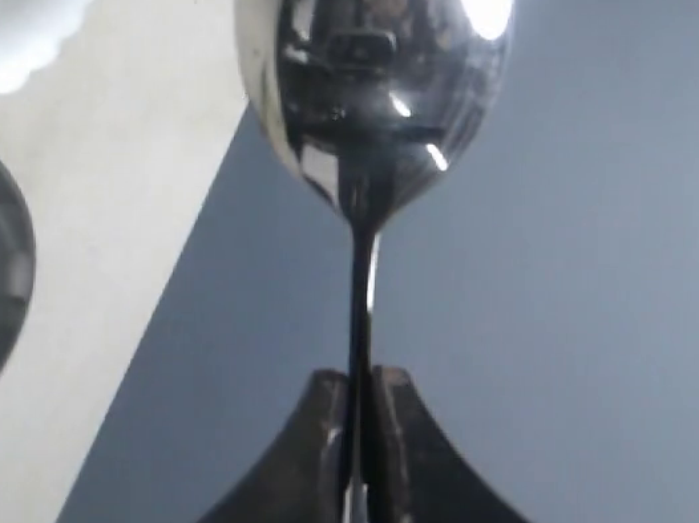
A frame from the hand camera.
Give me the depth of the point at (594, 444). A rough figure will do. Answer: around 64cm
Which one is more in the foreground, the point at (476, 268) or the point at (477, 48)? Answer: the point at (477, 48)
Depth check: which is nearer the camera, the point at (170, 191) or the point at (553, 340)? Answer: the point at (170, 191)
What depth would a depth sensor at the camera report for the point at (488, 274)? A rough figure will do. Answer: around 67cm
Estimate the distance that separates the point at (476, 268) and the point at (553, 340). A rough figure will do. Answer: around 10cm
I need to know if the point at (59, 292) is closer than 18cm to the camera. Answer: no
